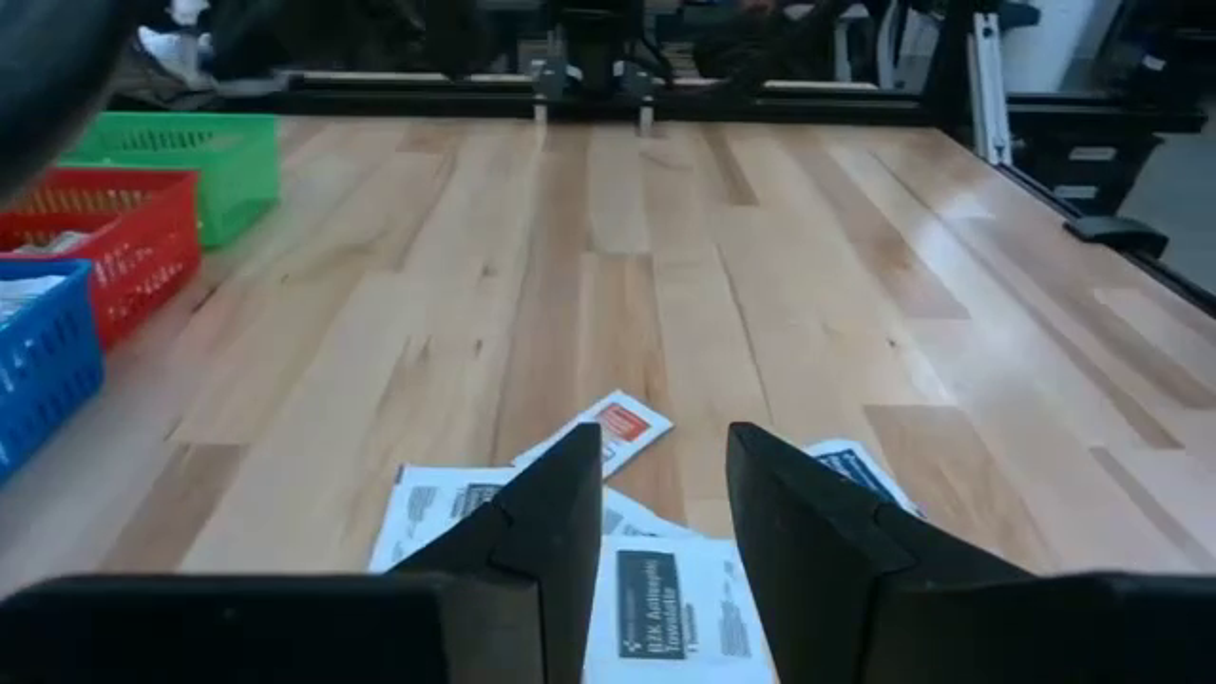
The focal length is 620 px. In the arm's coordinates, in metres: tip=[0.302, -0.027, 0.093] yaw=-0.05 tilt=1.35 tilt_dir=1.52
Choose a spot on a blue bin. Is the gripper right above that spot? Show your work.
Blue bin: pixel (52, 373)
Going straight down, the gripper lands: below the picture
Error right in the picture ≈ -0.238 m
Error up in the picture ≈ 0.119 m
Picture right, in the arm's axes = (cos(yaw), sin(yaw)) = (cos(-0.05), sin(-0.05)) = (0.999, -0.050)
Picture up, in the arm's axes = (-sin(yaw), cos(yaw)) = (0.050, 0.999)
Move = error right × picture right + error up × picture up = -0.238 × (0.999, -0.050) + 0.119 × (0.050, 0.999) = (-0.232, 0.131) m
Target = tip + move = (0.302, -0.027) + (-0.232, 0.131) = (0.070, 0.104) m
Length of the move = √((-0.232)² + 0.131²) = 0.266 m
Lined up (within 0.02 m)? 0.266 ≥ 0.02, so no
